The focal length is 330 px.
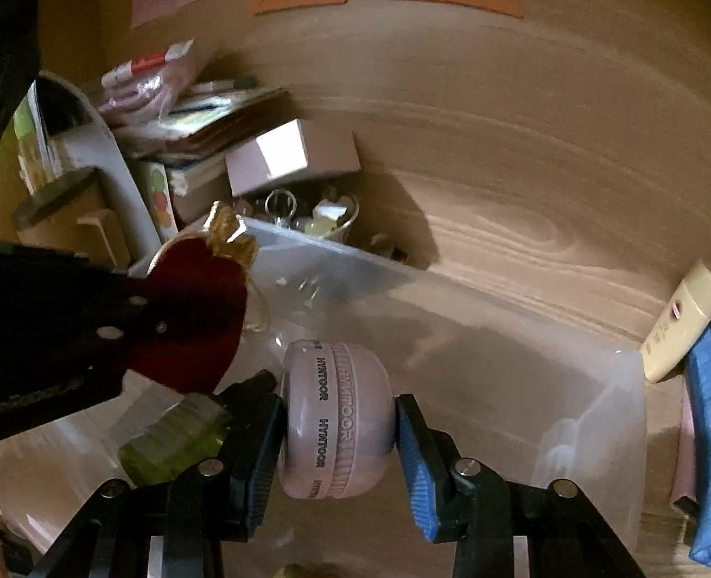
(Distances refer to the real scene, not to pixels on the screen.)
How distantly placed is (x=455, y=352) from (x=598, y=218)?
146 mm

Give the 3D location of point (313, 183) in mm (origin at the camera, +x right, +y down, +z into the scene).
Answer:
(-30, -78, 237)

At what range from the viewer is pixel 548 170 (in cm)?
19.3

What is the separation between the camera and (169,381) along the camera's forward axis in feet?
0.393

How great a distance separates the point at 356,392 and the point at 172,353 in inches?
2.84

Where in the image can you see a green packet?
(172, 444)

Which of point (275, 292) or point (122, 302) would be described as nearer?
point (122, 302)

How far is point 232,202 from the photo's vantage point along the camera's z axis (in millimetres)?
245

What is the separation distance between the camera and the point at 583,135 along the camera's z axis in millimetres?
166

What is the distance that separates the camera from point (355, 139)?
0.805 feet

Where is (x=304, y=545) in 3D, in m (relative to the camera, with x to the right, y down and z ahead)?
(-0.022, 0.117, 0.119)

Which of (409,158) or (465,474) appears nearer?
(465,474)

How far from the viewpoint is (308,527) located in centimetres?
12.7

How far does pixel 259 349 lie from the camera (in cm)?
20.9

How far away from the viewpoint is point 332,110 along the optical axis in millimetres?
238

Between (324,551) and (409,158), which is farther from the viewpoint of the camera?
(409,158)

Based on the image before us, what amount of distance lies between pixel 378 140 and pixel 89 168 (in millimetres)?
242

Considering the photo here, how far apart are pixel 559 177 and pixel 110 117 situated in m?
0.341
